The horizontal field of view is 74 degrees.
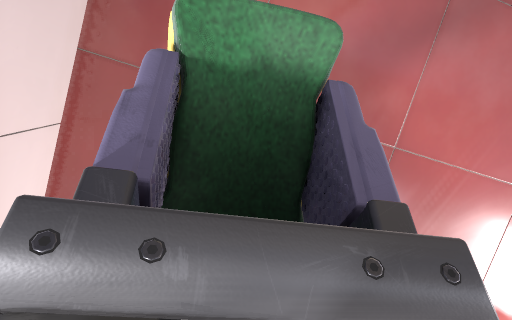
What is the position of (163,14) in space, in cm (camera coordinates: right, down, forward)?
(-28.9, -45.4, 106.5)

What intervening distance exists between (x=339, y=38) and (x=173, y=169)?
7.3 centimetres

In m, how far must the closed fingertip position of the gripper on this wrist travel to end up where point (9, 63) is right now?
0.74

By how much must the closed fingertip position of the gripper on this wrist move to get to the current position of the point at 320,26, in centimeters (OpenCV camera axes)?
(2.6, -2.5, -1.3)

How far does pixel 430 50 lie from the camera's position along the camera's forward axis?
47.71 inches

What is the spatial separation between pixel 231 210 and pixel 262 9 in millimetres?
71

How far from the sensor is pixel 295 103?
120mm

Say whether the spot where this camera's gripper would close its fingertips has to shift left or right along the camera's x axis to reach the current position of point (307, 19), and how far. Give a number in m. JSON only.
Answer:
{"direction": "right", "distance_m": 0.022}

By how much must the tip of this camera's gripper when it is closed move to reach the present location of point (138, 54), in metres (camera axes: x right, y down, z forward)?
(-0.367, -0.313, 0.948)

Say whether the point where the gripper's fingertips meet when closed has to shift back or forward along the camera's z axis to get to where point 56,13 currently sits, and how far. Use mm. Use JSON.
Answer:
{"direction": "forward", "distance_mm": 671}

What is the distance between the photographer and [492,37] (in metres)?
1.24

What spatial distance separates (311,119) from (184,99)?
0.146 feet

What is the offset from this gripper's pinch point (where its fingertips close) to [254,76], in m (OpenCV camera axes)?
(0.003, -0.009, -0.011)

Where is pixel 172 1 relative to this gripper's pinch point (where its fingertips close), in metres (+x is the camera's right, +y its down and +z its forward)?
(-0.256, -0.473, 0.931)

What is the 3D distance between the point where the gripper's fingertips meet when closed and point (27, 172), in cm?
95.4

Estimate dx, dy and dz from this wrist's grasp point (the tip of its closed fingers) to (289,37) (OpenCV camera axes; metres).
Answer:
(0.015, -0.022, -0.012)

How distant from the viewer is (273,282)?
6.2 centimetres

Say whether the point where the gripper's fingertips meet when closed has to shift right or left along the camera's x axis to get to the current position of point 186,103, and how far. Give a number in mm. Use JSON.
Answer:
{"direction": "left", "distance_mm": 19}

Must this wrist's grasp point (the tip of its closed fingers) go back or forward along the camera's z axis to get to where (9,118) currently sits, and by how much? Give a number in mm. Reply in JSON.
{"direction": "forward", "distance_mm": 596}

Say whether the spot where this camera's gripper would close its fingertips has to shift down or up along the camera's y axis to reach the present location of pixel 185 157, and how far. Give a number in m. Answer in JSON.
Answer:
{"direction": "down", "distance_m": 0.020}
